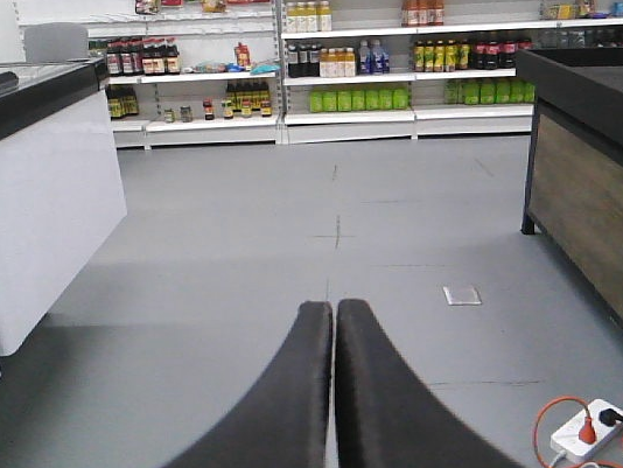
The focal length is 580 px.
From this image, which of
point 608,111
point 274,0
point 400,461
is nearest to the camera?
point 400,461

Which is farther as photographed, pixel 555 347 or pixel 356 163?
pixel 356 163

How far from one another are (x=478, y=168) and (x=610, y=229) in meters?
1.648

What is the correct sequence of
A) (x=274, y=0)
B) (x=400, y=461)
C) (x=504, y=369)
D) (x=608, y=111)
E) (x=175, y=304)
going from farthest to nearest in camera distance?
(x=274, y=0) → (x=175, y=304) → (x=504, y=369) → (x=608, y=111) → (x=400, y=461)

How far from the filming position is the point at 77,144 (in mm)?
1598

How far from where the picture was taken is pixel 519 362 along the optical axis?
165.1 centimetres

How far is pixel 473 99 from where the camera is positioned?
157.15 inches

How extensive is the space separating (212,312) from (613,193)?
1.307 metres

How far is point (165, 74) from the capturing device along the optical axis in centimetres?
390.0

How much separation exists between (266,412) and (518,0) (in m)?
4.348

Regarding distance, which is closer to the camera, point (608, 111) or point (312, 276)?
point (608, 111)

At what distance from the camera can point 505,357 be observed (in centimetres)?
167.8

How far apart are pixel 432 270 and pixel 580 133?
0.723m

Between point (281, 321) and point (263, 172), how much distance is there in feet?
5.374

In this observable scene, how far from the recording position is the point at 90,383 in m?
1.703

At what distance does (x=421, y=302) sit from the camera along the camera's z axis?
1980 millimetres

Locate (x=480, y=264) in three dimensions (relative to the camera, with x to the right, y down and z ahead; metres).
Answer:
(0.643, 0.116, 2.206)

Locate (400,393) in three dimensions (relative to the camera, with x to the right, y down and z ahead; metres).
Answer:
(0.013, 0.023, 0.083)

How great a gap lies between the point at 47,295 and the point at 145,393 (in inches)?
15.83

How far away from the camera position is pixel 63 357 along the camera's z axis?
182.8 cm

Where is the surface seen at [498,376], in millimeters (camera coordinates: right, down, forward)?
(513, 390, 1605)

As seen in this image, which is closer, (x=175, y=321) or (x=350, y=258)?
(x=175, y=321)

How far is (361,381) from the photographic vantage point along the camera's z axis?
0.286 ft
